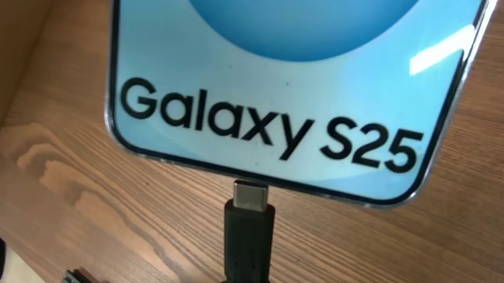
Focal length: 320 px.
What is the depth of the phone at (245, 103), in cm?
6.8
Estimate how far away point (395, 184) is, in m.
0.068
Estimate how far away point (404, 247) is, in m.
0.331
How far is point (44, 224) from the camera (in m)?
0.591
